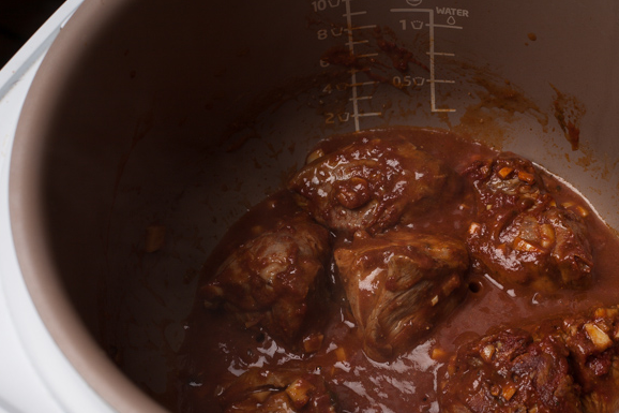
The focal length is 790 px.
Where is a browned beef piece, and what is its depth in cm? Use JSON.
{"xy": [367, 183], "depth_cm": 34.6}
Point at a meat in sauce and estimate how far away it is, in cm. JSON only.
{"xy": [414, 312], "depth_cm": 32.5}
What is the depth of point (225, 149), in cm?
35.7
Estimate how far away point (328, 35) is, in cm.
34.8
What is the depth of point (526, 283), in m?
0.337
